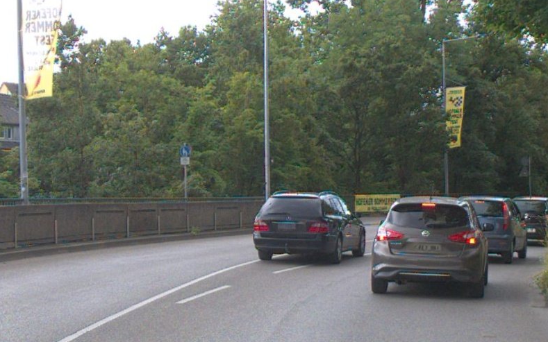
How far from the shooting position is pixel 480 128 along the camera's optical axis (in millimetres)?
78219

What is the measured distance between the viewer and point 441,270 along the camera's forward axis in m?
17.1

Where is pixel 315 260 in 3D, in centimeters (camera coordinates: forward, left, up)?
(2504, -93, -190)

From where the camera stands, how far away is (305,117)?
58.5 metres

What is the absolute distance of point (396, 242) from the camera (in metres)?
17.4

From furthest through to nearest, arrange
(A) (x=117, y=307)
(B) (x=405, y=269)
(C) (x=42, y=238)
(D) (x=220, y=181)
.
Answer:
(D) (x=220, y=181) → (C) (x=42, y=238) → (B) (x=405, y=269) → (A) (x=117, y=307)

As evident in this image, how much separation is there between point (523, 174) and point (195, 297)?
66.0 meters

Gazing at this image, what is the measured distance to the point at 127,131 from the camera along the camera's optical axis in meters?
47.9

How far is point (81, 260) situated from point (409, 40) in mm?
47166

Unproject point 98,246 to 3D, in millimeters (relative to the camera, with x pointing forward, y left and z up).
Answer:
(27342, 4289, -1765)

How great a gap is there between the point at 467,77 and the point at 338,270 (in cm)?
5369

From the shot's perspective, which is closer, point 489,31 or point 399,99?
point 489,31

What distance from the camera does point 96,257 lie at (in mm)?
24613

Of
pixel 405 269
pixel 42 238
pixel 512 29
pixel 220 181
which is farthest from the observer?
pixel 220 181

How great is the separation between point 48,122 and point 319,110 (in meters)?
18.1

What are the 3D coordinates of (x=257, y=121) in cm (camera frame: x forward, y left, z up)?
(5543, 84, 236)

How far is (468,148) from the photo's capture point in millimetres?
75674

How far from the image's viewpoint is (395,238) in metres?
17.4

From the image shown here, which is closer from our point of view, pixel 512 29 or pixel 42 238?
pixel 512 29

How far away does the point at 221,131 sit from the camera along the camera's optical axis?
56.8 m

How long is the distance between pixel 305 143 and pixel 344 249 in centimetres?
3420

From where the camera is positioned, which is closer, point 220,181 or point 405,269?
point 405,269

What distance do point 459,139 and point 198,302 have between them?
2197 inches
